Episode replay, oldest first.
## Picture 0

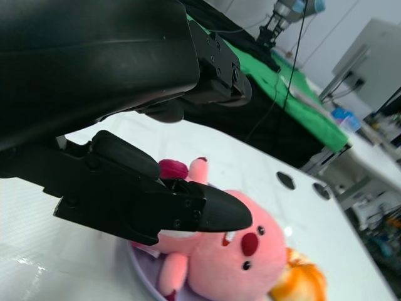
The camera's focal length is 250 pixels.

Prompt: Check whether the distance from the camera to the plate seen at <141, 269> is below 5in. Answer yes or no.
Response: no

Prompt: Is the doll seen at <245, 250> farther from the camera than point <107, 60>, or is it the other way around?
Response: the doll seen at <245, 250>

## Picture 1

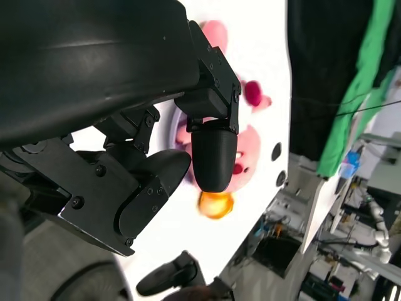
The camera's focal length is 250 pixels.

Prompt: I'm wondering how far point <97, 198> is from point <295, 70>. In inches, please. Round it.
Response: around 37in

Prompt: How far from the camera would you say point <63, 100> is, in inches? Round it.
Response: around 2in

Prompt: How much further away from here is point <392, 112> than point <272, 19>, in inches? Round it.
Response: around 55in

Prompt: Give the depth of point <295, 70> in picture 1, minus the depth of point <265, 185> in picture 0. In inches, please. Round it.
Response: 13in

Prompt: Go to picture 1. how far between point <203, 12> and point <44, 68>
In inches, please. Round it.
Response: around 13in

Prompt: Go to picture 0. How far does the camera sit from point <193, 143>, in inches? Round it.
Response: around 20in

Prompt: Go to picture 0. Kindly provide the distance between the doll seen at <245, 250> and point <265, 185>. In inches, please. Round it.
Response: around 13in

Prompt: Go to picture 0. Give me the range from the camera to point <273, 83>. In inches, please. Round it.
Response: around 36in

